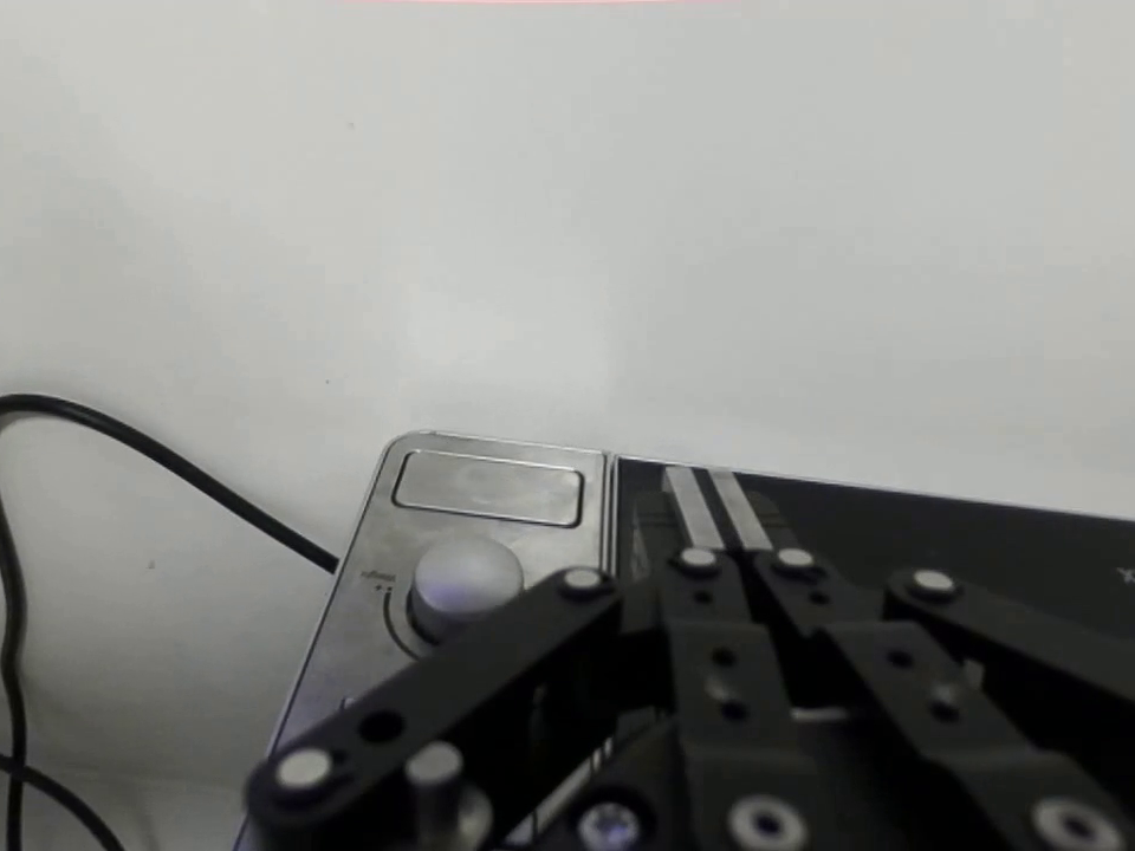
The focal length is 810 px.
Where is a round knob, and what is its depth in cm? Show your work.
Position in the image: (465, 583)
Endpoints: (409, 610), (509, 549)
Apparent size = √((509 - 409)² + (610 - 549)²) = 117 px
Physical size ≈ 3.2 cm
Depth = focal length × physical size / apparent size = 810 × 3.2 / 117 = 22.2 cm
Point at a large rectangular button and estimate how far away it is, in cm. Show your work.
Position in the image: (449, 482)
Endpoints: (399, 477), (581, 499)
Apparent size = √((581 - 399)² + (499 - 477)²) = 183 px
Physical size ≈ 6.0 cm
Depth = focal length × physical size / apparent size = 810 × 6.0 / 183 = 26.6 cm
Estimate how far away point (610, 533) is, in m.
0.254
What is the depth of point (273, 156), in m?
0.245
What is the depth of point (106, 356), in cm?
29.8
